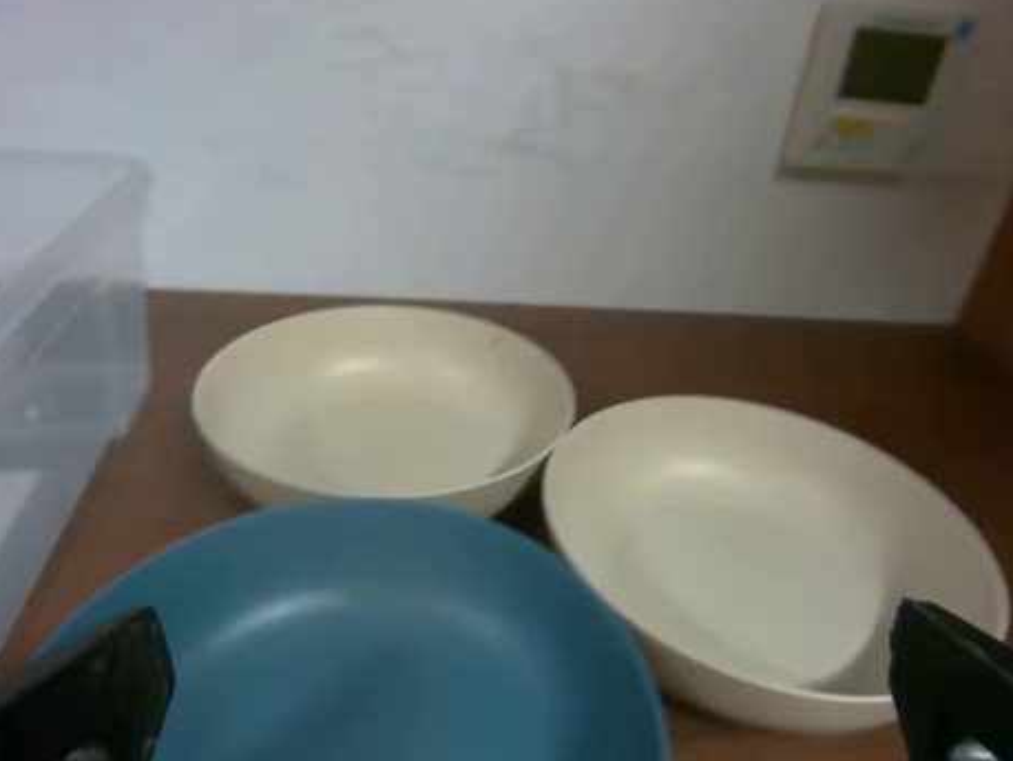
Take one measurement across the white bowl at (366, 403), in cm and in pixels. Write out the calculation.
Actual span ≈ 19.8 cm
Opposite edges: (193, 400), (571, 416)
Apparent span = √((571 - 193)² + (416 - 400)²) = 378 px
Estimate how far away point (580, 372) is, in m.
0.531
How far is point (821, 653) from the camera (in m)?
0.321
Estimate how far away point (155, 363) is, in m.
0.480
